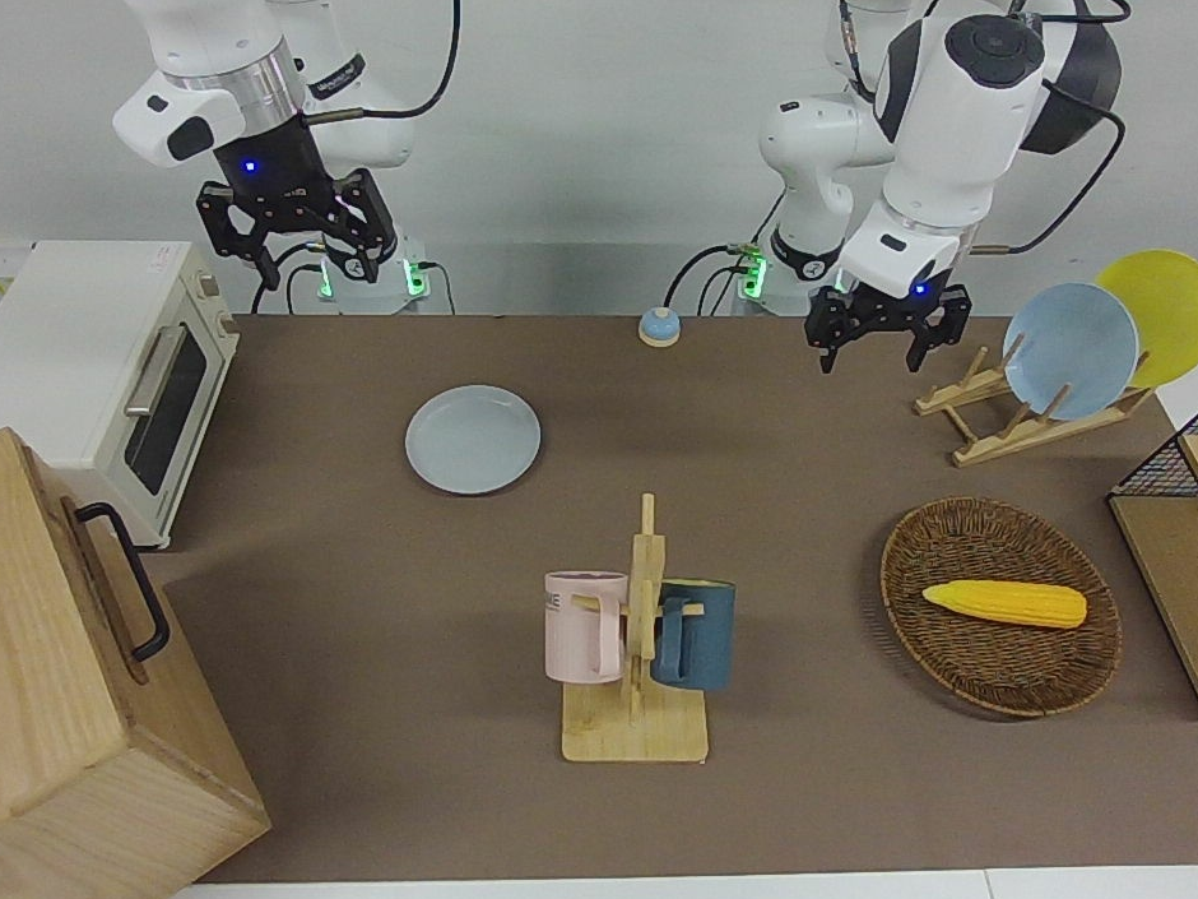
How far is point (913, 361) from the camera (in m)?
0.82
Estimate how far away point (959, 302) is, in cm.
75.0
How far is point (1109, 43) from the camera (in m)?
0.61
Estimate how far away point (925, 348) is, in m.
0.80
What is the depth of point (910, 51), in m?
0.63
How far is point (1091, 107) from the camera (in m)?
0.62
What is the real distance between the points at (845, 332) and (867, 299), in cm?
4.5
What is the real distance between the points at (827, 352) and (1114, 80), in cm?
31.8
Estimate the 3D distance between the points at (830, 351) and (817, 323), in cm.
4.2
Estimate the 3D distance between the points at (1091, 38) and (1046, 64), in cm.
3.8
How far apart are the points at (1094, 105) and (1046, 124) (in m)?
0.03
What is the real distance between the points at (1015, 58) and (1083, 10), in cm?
17.7
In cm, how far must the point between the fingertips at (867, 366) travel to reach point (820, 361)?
5.9
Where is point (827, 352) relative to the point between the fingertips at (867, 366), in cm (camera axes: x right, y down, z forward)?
-5.1, -1.1, -2.8
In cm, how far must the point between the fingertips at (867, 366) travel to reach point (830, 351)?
6.5
